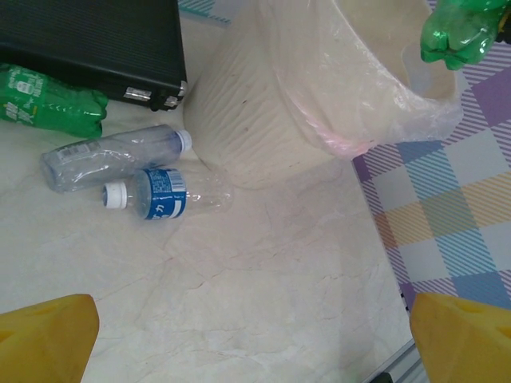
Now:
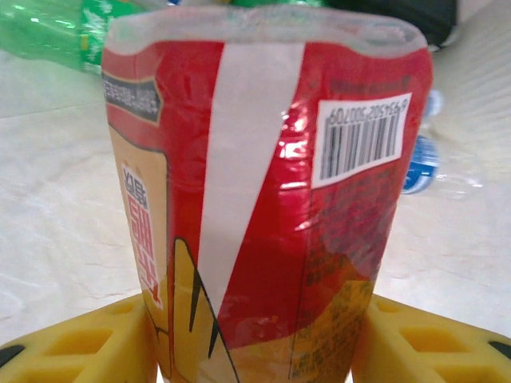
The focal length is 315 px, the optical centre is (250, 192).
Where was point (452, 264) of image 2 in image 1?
[242, 261]
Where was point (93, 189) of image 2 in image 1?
out of view
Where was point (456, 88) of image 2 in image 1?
[201, 125]
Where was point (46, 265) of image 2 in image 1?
out of view
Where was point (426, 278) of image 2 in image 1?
[220, 279]
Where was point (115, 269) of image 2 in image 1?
out of view
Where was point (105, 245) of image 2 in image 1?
out of view
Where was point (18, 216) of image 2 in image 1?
out of view
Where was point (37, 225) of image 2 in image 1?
out of view
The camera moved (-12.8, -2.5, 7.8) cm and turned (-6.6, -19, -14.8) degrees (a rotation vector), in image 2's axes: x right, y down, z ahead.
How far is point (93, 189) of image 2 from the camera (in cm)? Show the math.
In image 1: out of view, so can't triangulate
Depth by eye ≈ 25.9 cm
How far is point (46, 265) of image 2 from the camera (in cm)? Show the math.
In image 1: out of view, so can't triangulate
Depth by eye ≈ 24.1 cm
